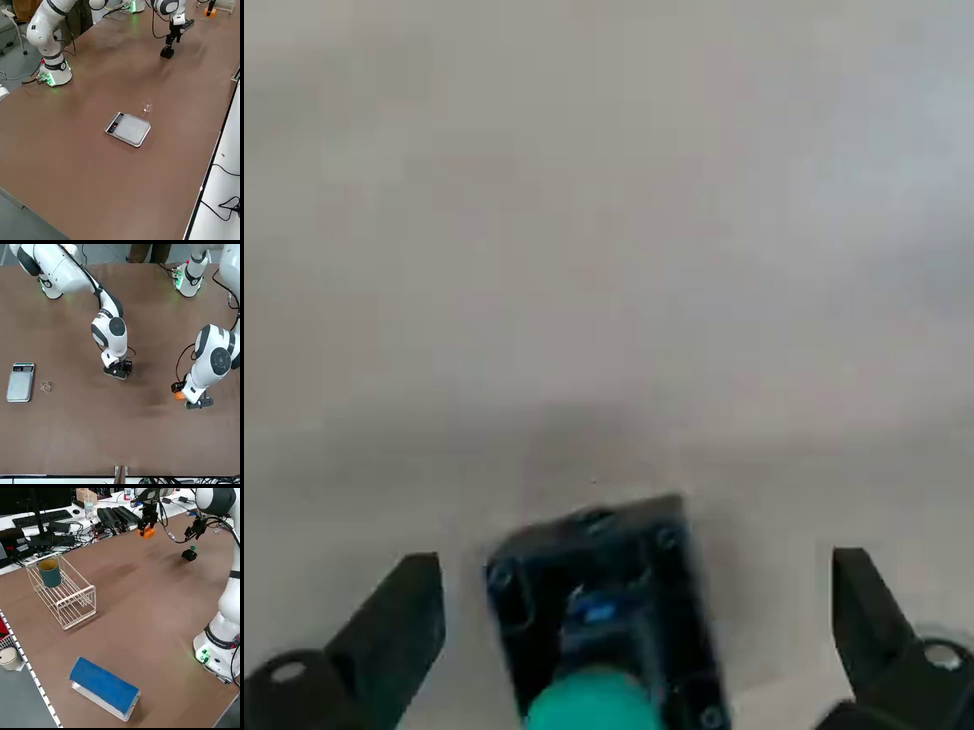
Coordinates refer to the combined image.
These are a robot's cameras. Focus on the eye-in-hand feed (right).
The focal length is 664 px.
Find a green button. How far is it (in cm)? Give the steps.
Location: (590, 698)
Opposite edges: (536, 699), (647, 699)
Span in pixels = 647 - 536 = 111 px
Real span ~ 3.3 cm
Distance = focal length * real span / span in pixels = 664 * 3.3 / 111 = 19.7 cm
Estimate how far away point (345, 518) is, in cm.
26.1
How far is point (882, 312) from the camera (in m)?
0.249
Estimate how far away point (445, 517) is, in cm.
25.9
